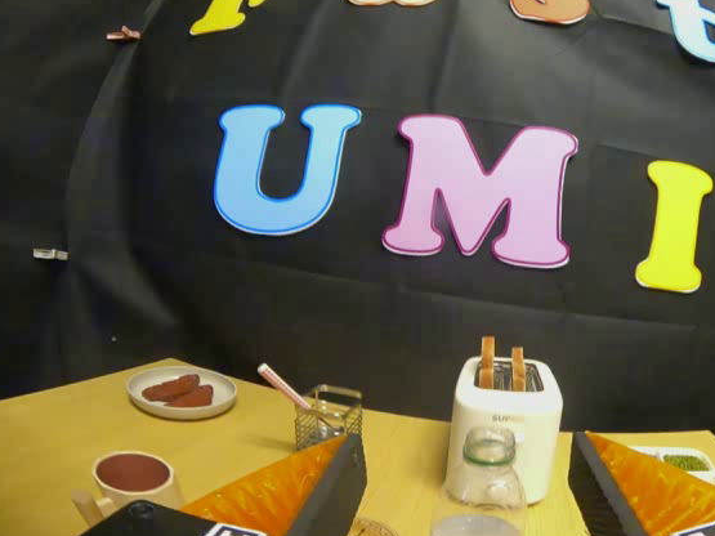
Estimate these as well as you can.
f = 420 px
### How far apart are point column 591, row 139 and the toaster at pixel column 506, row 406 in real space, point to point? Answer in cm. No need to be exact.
Best guess: 60 cm.

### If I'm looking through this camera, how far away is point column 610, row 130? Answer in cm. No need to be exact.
Close to 66 cm.

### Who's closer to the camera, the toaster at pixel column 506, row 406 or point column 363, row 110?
The toaster at pixel column 506, row 406 is in front.

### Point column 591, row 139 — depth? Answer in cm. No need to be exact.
Maybe 67 cm.

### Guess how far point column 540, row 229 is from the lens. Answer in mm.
686 mm from the camera.

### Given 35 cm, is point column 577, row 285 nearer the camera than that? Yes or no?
no

